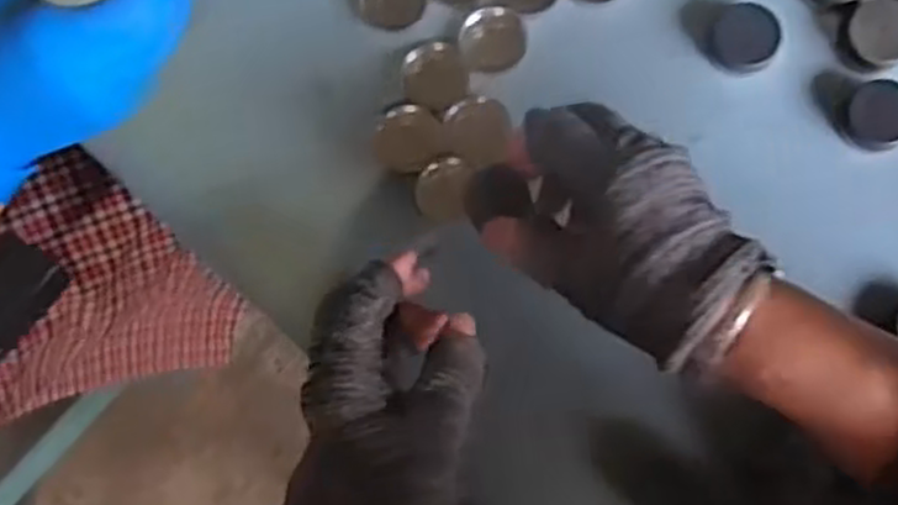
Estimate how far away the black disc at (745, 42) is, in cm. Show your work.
Opposite edges: (707, 37), (783, 37)
Actual size ≈ 3.8 cm
Apparent size = 783 - 707 = 76 px
Focal length ≈ 930 px
Depth = focal length × actual size / apparent size = 930 × 3.8 / 76 = 46.5 cm
